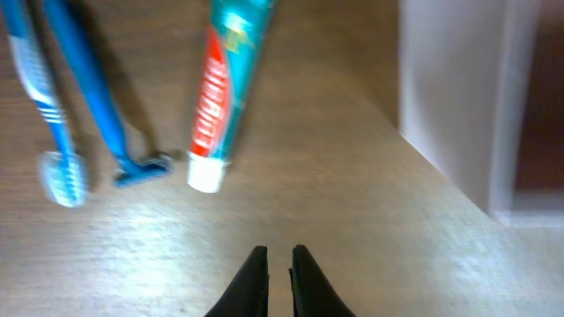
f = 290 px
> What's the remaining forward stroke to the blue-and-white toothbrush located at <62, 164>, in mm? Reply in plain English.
Looking down the gripper's axis, the fingertips are behind the blue-and-white toothbrush located at <62, 164> by 95 mm.
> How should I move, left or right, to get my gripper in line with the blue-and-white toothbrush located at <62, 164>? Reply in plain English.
In the photo, the blue-and-white toothbrush located at <62, 164> is found to the left of the gripper.
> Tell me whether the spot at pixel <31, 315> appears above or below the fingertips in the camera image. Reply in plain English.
In the camera image, the spot at pixel <31, 315> is below the fingertips.
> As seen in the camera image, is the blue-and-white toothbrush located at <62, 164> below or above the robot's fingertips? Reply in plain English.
In the camera image, the blue-and-white toothbrush located at <62, 164> is above the robot's fingertips.
